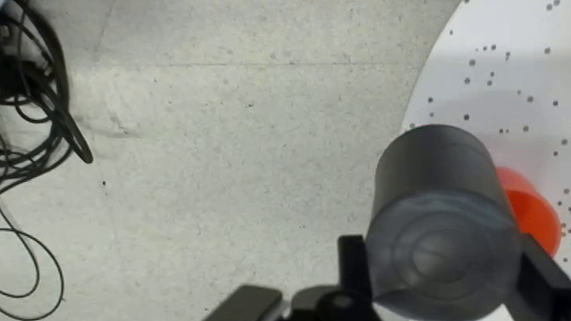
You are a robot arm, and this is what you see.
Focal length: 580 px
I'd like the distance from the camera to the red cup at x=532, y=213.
That's 28.0cm.
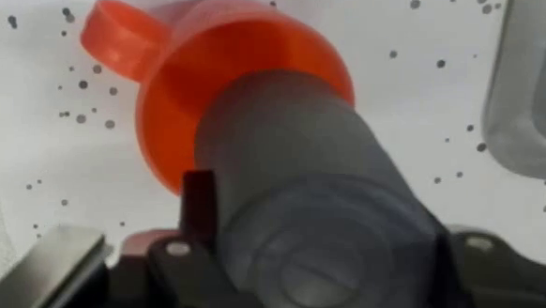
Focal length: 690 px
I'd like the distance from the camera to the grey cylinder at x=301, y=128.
That's 15.1cm.
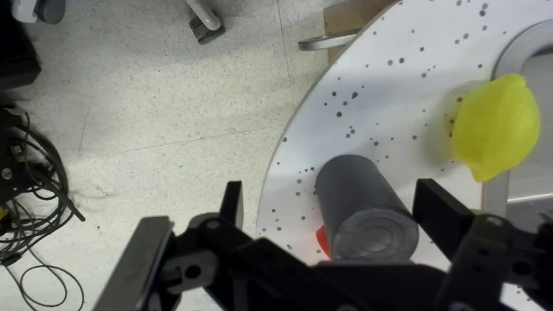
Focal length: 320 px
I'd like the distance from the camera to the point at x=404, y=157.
That's 20.5cm.
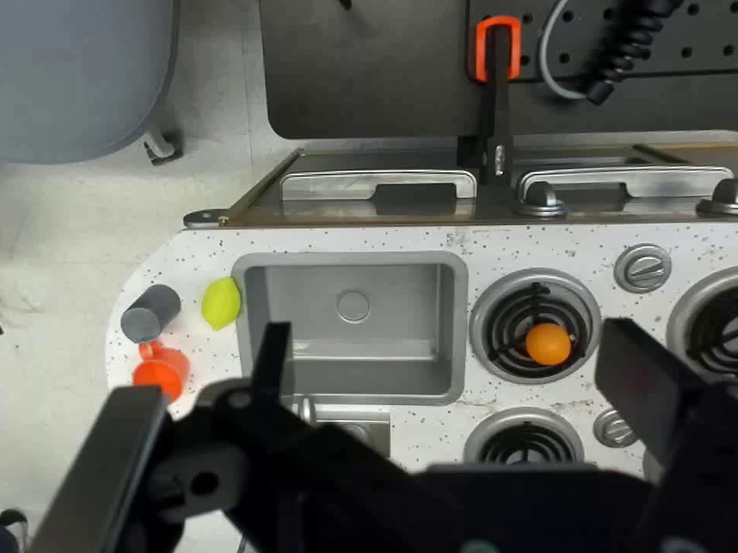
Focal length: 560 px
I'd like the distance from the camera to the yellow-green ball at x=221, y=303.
That's 57.7cm.
